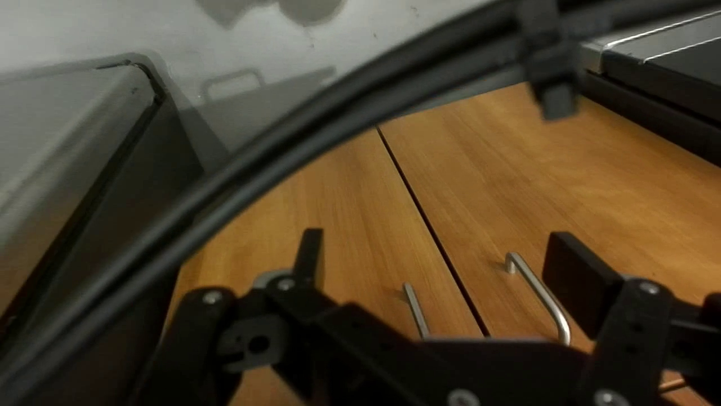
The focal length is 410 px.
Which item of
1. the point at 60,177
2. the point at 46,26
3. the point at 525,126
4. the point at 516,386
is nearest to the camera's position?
the point at 516,386

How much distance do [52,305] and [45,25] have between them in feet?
2.038

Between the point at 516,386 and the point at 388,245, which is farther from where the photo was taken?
the point at 388,245

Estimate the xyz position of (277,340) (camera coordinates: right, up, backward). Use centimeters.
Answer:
(-2.3, -3.8, -11.4)

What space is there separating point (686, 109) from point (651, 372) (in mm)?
599

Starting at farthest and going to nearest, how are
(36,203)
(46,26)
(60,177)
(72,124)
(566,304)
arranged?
(46,26)
(72,124)
(60,177)
(36,203)
(566,304)

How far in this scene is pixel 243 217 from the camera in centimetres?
67.3

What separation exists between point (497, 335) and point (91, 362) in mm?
380

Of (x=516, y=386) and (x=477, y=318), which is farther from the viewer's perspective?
(x=477, y=318)

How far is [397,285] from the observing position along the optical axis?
46.3 cm

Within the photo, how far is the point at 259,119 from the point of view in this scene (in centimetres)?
88.2

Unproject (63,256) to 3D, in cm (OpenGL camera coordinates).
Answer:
(-28.4, -5.1, -39.5)

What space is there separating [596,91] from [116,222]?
734 millimetres

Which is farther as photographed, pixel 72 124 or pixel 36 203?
pixel 72 124

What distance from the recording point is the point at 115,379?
16.37 inches

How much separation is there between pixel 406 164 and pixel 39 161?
0.468 metres

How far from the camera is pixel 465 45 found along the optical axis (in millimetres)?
84

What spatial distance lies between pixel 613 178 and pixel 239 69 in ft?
2.226

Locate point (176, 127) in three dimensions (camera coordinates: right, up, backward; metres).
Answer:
(-0.359, 0.148, -0.801)

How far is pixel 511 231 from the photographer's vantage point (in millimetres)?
470

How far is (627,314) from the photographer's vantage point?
9.6 cm

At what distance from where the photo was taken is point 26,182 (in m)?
0.398

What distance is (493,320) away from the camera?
1.267 feet
